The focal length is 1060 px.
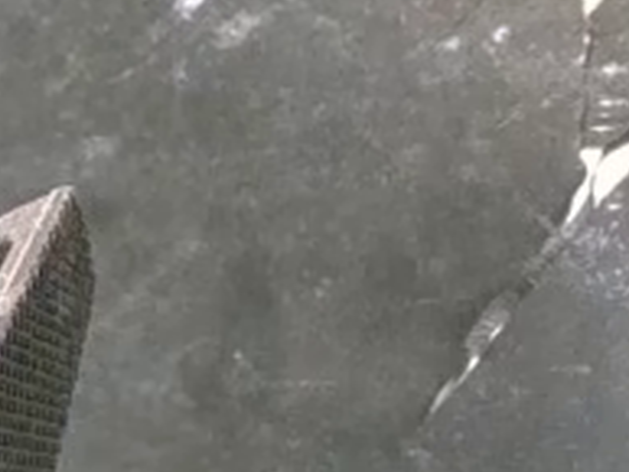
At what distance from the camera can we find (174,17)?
283mm

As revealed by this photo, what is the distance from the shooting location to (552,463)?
0.247m

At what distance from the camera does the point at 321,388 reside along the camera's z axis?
0.829 ft

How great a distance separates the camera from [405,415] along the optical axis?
0.250 meters

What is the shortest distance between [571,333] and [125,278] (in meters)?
0.110

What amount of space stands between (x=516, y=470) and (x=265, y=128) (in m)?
0.106

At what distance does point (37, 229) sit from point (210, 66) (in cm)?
17.5

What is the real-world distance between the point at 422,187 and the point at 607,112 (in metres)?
0.055

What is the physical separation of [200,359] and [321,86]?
3.07 inches

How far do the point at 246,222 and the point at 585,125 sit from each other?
9.2cm

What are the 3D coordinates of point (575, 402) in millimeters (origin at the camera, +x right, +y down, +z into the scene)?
(64, 40, 251)

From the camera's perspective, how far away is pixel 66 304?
0.368 feet

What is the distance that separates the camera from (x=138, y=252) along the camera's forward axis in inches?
10.36

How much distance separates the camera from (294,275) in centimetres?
26.2

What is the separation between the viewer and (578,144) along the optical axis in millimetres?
272

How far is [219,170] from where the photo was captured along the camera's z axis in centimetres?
27.0

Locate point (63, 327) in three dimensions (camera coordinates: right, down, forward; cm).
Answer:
(-2.6, 0.9, 11.1)

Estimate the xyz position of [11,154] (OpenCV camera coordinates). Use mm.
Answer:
(-75, -20, 270)
